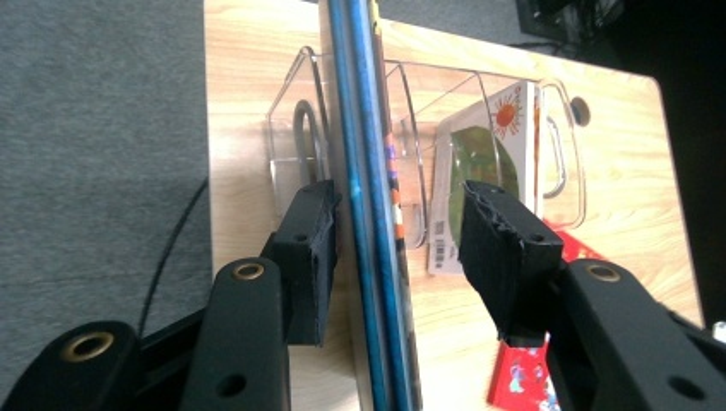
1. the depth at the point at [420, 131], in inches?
17.3
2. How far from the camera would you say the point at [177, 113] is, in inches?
36.8
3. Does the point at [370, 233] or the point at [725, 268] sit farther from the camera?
point at [725, 268]
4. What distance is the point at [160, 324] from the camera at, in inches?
33.8
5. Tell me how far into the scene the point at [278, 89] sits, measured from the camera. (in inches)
14.7
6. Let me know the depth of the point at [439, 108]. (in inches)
17.8
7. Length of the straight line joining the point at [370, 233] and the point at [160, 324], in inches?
36.8
